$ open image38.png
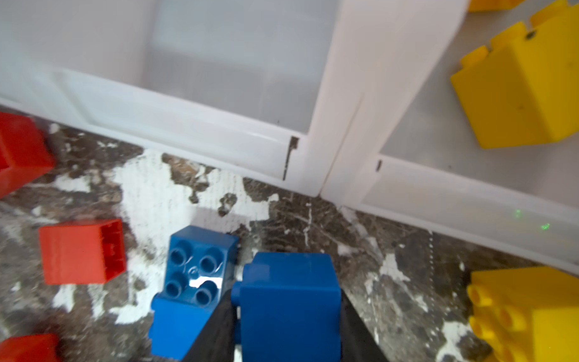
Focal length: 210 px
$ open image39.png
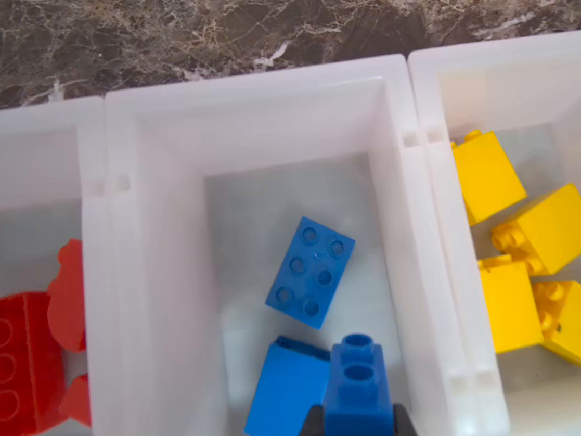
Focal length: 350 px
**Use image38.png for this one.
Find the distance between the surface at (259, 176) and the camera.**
I'd estimate 3.5 inches.

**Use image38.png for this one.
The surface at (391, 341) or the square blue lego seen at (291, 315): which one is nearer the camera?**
Closer: the square blue lego seen at (291, 315)

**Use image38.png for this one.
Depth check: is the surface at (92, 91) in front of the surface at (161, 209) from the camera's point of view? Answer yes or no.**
yes

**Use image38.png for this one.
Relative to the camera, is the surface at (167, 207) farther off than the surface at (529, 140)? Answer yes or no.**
yes

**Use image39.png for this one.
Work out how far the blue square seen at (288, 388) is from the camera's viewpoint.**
Looks like 6.5 inches.

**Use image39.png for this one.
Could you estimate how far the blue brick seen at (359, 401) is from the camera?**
The blue brick seen at (359, 401) sits about 3.1 inches away.

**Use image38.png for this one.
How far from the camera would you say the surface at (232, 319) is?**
3.3 inches, roughly.

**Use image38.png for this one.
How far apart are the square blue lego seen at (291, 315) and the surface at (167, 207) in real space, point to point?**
approx 3.7 inches

